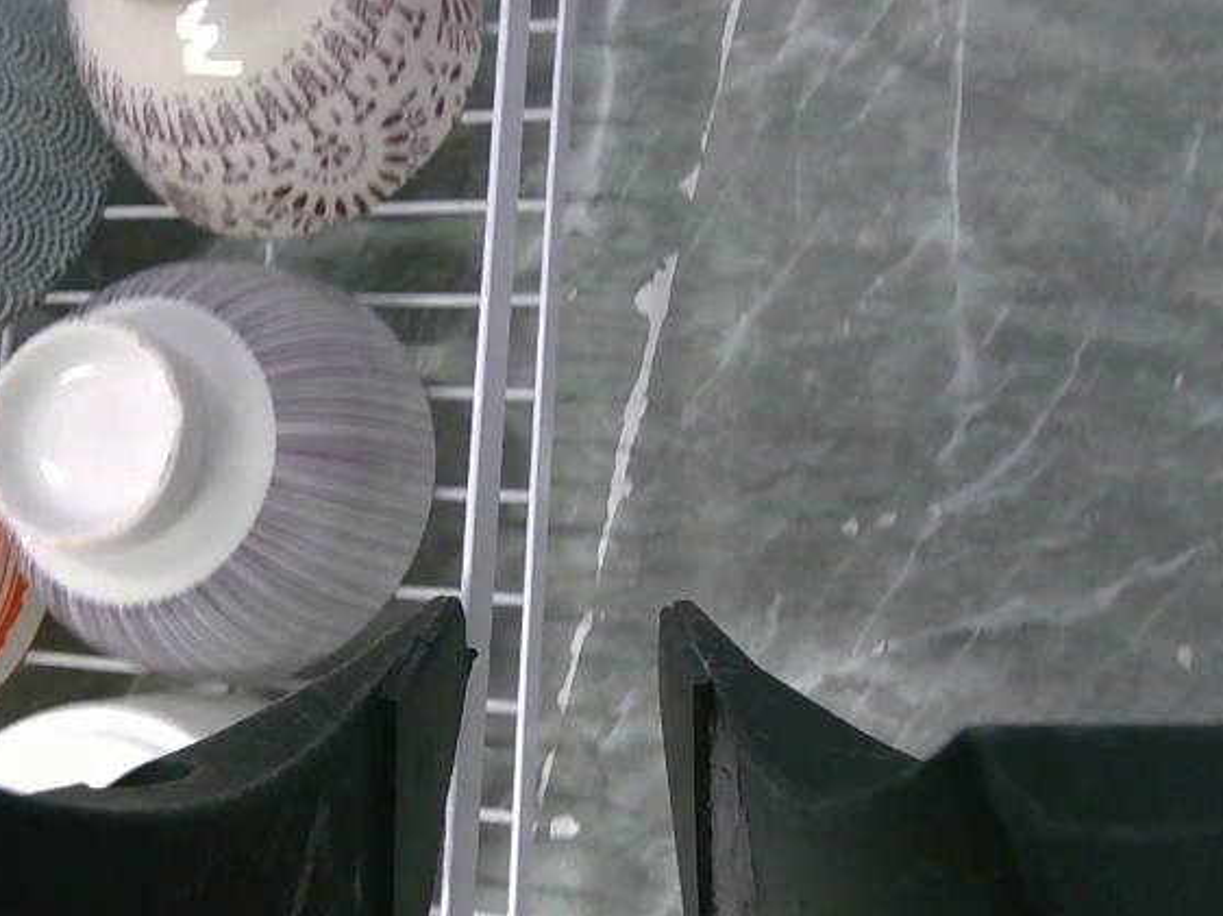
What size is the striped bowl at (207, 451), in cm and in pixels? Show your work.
Actual size ~ 10.0 cm
Opposite edges: (26, 570), (413, 371)
Size in pixels = sqrt((413 - 26)**2 + (570 - 371)**2) = 435 px
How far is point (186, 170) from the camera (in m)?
0.22
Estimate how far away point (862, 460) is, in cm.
24.8
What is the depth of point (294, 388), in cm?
18.9
